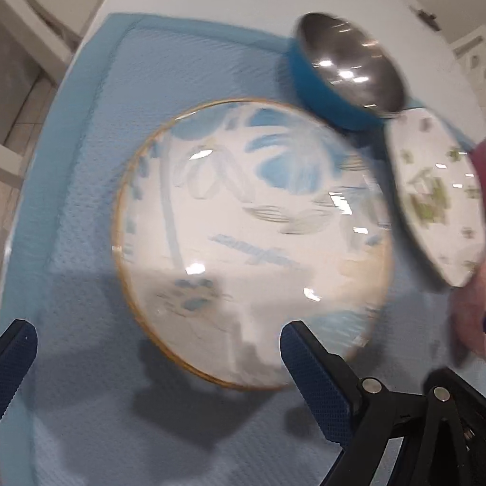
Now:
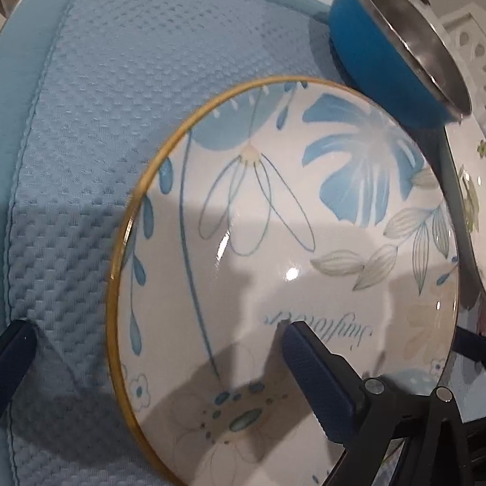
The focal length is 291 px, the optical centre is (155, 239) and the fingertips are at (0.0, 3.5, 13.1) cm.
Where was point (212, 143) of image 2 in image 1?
[182, 137]
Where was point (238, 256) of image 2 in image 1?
[196, 199]
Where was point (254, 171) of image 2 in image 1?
[210, 154]
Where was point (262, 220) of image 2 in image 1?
[214, 181]
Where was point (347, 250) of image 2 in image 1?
[279, 206]
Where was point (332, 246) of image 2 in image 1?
[266, 202]
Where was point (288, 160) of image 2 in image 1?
[234, 149]
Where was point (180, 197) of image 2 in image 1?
[160, 164]
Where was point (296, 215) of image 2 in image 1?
[234, 183]
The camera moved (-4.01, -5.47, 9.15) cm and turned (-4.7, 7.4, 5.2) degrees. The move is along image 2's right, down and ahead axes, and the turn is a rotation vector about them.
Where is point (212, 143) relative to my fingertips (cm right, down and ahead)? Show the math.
Same point in image 1: (182, 137)
Lens distortion: small
Without the rotation = (182, 137) rotated by (4.7, -7.4, -5.2) degrees = (134, 109)
Shift in x = 134 - 212 = -78 px
Pixels from centre = 134 - 155 = -21 px
Depth = (focal length * move right - pixels from centre * move ahead) / shift = (291 * (-4.01) - (-21) * 9.15) / (-78) = (-1166.91 - (-192.15)) / (-78) = -974.76 / (-78) = 12.5 cm
Right of the camera ~ 2.6 cm
Down from the camera ~ -4.4 cm
From the fingertips = (right, down, depth) - fingertips = (2.6, -4.4, 12.5) - (0.0, 3.5, 13.1) = (2.6, -7.9, -0.6) cm
Between the fingers? no
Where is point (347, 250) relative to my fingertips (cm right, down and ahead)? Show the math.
Same point in image 1: (279, 206)
Lens distortion: too large to triangulate
Estimated depth ~ 13.1 cm
Right of the camera ~ 10.3 cm
Down from the camera ~ 0.6 cm
From the fingertips = (right, down, depth) - fingertips = (10.3, 0.6, 13.1) - (0.0, 3.5, 13.1) = (10.3, -2.9, 0.0) cm
Between the fingers? no
